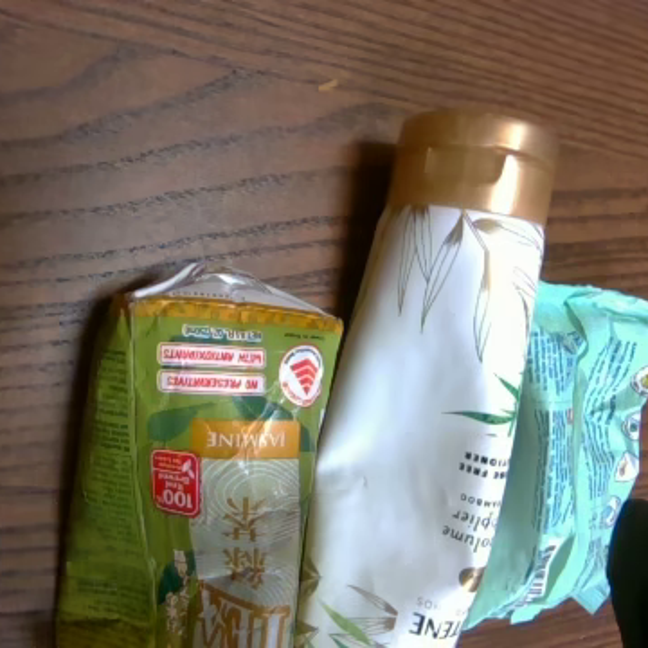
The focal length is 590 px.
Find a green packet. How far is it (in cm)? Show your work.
Position in the image: (600, 332)
Edge pixels: (539, 611), (608, 291)
Apparent size = sqrt((608 - 539)**2 + (611 - 291)**2) = 327 px
Physical size ~ 11.7 cm
Distance from the camera = focal length * physical size / apparent size = 590 * 11.7 / 327 = 21.1 cm
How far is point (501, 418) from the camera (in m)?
0.159
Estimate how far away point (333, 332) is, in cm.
14.5
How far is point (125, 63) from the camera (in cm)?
16.4
